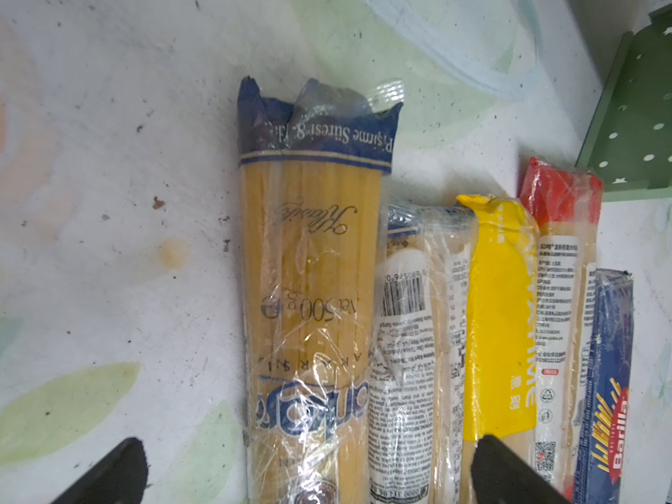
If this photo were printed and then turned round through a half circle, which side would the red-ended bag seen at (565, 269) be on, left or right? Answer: left
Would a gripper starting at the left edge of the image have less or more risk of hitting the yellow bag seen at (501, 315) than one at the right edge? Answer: less
